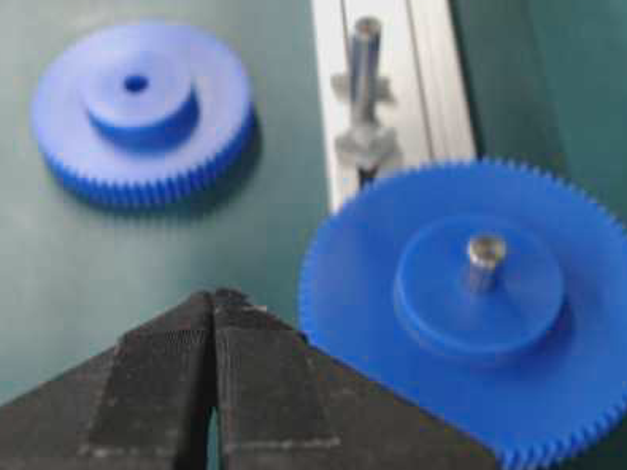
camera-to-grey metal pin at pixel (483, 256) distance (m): 0.33
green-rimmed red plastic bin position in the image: not visible
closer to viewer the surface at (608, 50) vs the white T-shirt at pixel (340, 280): not visible
